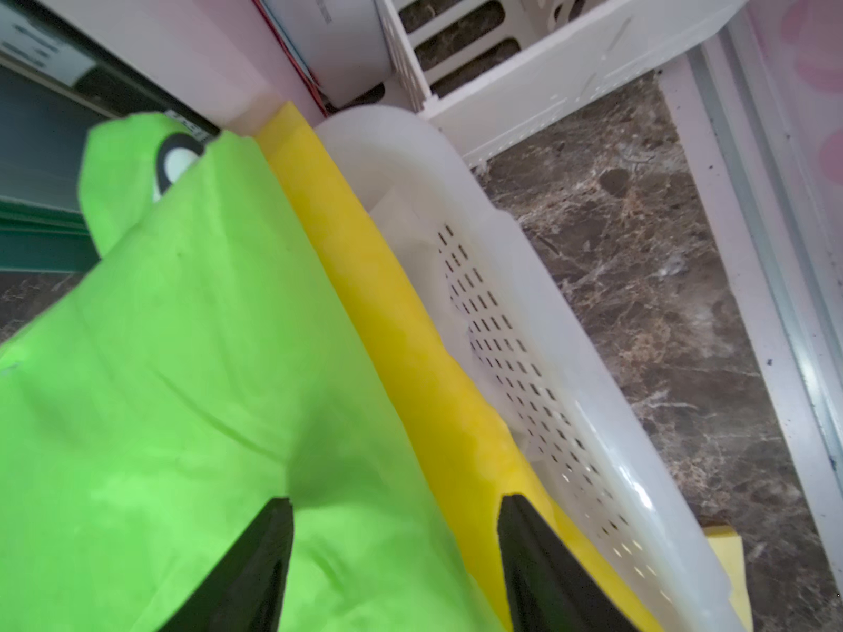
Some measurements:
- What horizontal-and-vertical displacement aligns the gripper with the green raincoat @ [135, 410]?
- Left by 2.8 inches, then up by 0.9 inches
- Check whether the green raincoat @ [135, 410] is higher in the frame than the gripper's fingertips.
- Yes
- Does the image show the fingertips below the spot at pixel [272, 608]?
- No
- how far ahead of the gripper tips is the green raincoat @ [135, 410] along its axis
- About 0.6 inches
